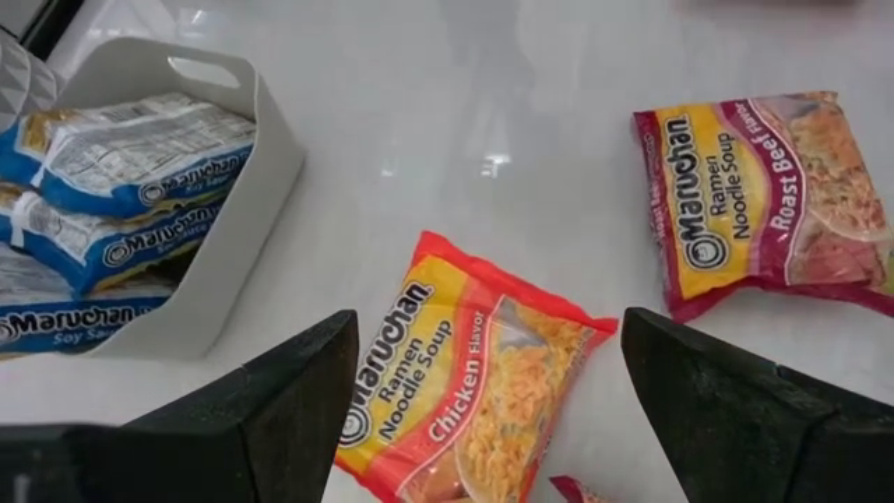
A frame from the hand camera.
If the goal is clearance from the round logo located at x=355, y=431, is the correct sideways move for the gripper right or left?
right
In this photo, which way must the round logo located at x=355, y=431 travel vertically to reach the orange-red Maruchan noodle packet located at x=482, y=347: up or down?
up
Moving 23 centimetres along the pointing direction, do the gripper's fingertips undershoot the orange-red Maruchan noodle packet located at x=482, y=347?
no
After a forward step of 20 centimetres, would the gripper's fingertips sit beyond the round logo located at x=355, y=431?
yes
